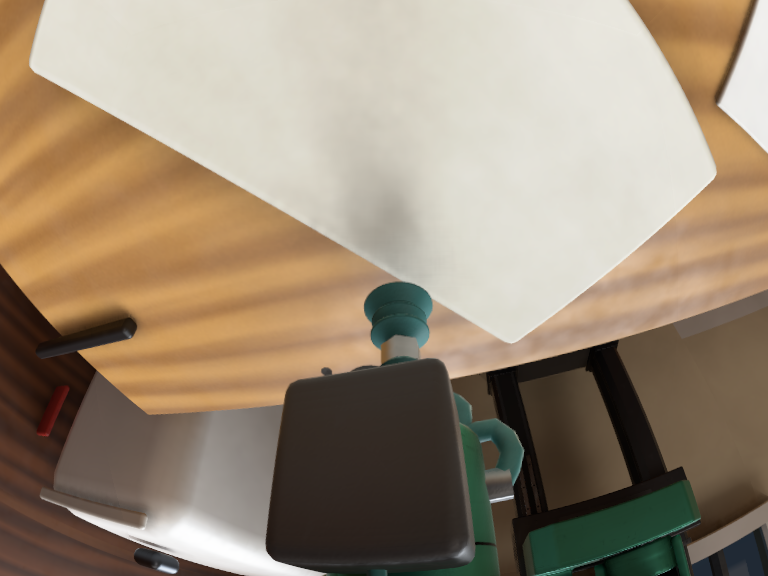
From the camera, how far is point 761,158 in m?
0.136

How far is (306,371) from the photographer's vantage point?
0.831 feet

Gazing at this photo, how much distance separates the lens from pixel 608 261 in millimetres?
147

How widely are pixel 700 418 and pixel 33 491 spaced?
187.7 cm

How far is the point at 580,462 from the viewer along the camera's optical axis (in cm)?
108.2

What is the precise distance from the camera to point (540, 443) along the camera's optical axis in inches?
46.67

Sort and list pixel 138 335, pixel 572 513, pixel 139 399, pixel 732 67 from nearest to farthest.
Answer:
pixel 732 67, pixel 138 335, pixel 139 399, pixel 572 513

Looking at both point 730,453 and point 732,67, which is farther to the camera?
point 730,453

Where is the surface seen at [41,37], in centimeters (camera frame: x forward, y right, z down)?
(7.1, -12.2, -8.9)

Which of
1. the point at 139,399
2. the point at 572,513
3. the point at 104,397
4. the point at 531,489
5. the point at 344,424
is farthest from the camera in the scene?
the point at 531,489

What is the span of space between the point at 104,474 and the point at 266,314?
0.375m

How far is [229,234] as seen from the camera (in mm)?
176

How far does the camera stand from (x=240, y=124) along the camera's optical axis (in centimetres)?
10.6

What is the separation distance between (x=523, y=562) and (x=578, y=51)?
928 millimetres

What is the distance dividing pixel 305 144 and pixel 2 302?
65.0 cm

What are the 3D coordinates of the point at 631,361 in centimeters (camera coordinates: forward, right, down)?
(128.3, 101.2, 30.1)

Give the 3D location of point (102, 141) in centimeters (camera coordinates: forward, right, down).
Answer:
(13.5, -13.5, -7.0)

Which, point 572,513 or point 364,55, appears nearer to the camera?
point 364,55

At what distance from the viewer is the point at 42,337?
452 mm

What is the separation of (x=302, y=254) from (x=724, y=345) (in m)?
1.822

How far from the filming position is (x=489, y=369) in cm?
25.7

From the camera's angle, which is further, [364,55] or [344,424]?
[364,55]

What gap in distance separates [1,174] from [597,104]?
0.305 metres
